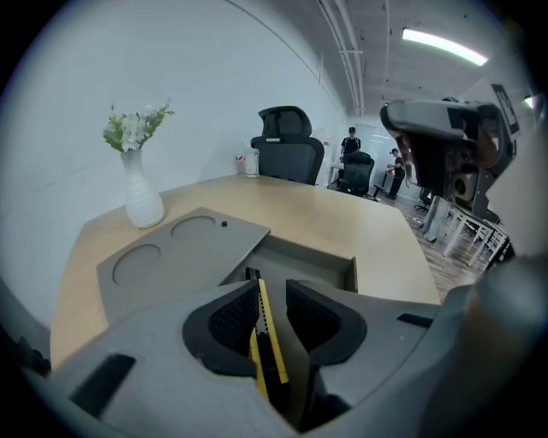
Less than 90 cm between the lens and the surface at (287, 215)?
Yes
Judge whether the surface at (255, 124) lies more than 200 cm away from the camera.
No
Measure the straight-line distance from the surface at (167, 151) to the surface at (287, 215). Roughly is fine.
66 cm
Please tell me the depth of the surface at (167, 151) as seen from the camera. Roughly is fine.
50 cm
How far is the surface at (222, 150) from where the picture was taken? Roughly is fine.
76 cm
